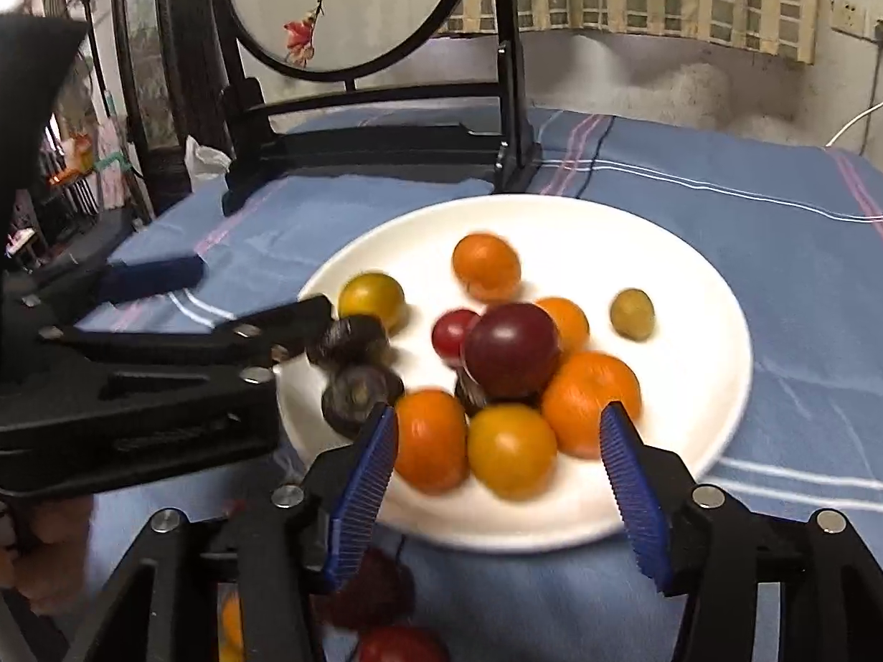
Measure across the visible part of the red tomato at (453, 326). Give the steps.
Physical size ≈ 2.8 cm
Edges: (442, 358), (461, 308)
Apparent size = √((461 - 442)² + (358 - 308)²) = 53 px
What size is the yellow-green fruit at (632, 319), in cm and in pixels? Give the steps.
Physical size ≈ 2.9 cm
Edges: (632, 288), (632, 340)
Apparent size = 340 - 288 = 52 px
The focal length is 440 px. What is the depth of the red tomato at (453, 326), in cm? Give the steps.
Depth = focal length × physical size / apparent size = 440 × 2.8 / 53 = 23.2 cm
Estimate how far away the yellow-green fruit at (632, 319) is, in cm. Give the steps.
Depth = focal length × physical size / apparent size = 440 × 2.9 / 52 = 24.5 cm
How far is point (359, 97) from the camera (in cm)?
39.4
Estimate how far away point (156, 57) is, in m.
1.036
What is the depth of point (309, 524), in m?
0.070
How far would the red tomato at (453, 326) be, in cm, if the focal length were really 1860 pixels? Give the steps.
Depth = focal length × physical size / apparent size = 1860 × 2.8 / 53 = 98.3 cm
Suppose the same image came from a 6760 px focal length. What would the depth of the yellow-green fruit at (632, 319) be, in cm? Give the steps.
Depth = focal length × physical size / apparent size = 6760 × 2.9 / 52 = 377.0 cm
